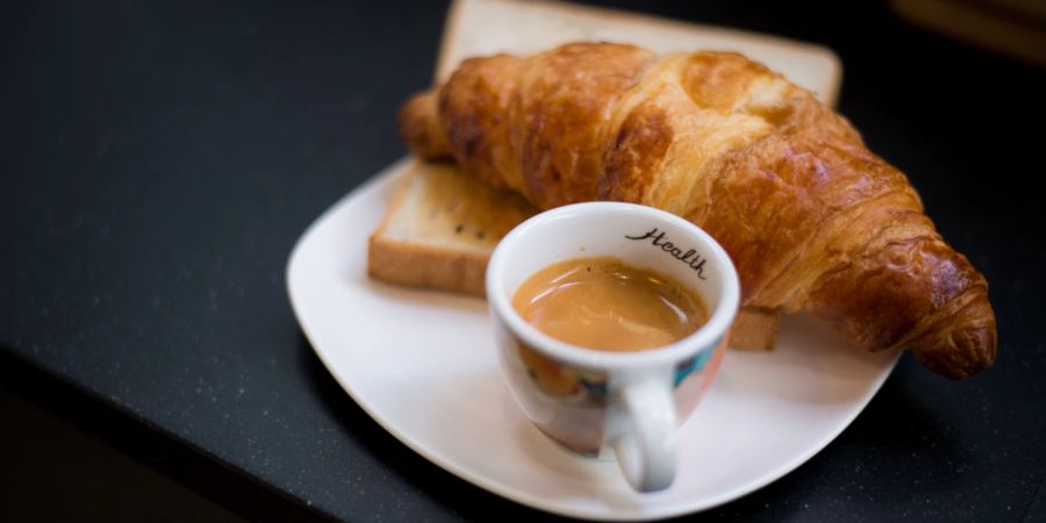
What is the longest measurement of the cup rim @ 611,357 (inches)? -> 2.3
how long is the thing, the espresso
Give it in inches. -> 1.9
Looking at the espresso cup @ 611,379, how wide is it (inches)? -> 2.7
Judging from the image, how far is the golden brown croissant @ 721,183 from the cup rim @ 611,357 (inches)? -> 2.9
